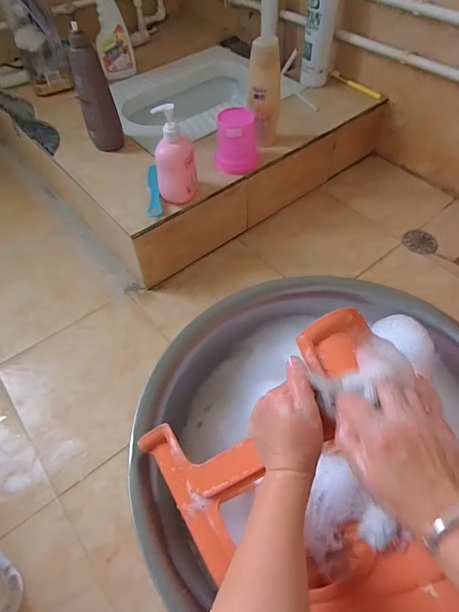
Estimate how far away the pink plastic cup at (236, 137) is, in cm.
83.1
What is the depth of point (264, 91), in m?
0.814
